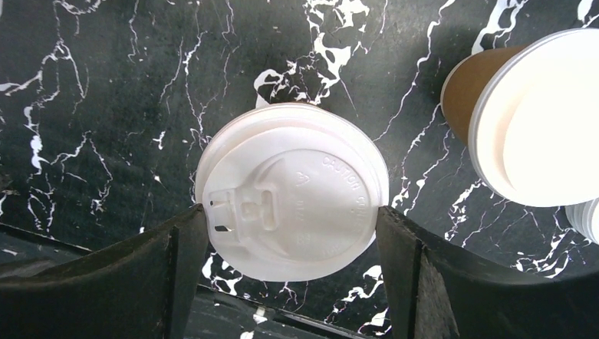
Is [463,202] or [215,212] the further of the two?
[463,202]

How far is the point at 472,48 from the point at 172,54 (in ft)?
0.705

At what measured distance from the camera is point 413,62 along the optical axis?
0.238 m

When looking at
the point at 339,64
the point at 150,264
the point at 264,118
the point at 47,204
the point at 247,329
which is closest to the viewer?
the point at 150,264

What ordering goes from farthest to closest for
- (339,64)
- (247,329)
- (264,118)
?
(247,329) → (339,64) → (264,118)

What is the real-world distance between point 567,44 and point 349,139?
107 millimetres

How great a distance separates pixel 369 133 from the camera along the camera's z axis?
10.21 inches

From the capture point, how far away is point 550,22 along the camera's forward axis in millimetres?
224

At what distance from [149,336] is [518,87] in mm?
173

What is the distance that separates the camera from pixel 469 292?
0.209ft

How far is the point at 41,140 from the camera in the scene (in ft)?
0.887

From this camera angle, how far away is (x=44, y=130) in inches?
10.51

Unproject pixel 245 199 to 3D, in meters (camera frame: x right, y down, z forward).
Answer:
(-0.023, 0.013, 0.142)

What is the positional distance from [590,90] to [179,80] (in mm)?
243

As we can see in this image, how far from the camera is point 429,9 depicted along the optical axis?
0.735ft

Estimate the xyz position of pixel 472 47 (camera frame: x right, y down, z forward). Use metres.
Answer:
(0.124, -0.087, 0.232)

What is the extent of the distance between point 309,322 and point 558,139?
279 mm

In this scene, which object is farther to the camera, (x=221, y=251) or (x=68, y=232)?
(x=68, y=232)

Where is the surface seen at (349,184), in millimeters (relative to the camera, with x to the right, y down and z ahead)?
(21, 6, 139)

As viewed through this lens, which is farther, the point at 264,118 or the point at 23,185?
the point at 23,185

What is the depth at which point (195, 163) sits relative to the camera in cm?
27.4

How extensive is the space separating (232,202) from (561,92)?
0.494ft

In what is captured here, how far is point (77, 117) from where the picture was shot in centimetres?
26.2
